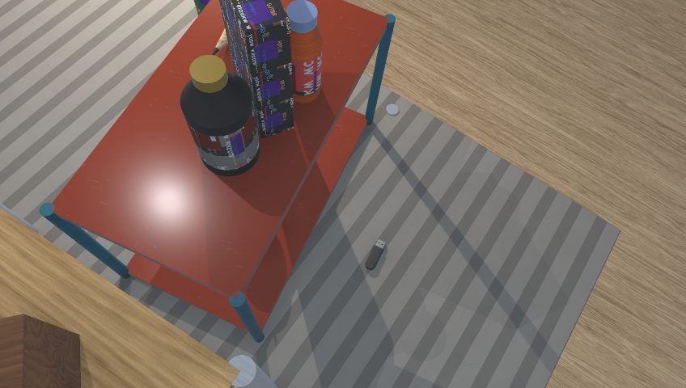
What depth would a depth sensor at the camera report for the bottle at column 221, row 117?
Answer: 17 inches
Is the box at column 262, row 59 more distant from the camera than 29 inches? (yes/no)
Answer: No
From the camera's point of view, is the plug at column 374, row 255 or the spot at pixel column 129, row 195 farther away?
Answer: The plug at column 374, row 255
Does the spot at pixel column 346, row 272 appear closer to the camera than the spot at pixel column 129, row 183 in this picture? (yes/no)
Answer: No
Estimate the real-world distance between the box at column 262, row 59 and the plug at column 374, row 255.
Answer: 16 inches
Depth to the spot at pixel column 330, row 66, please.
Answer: 23 inches
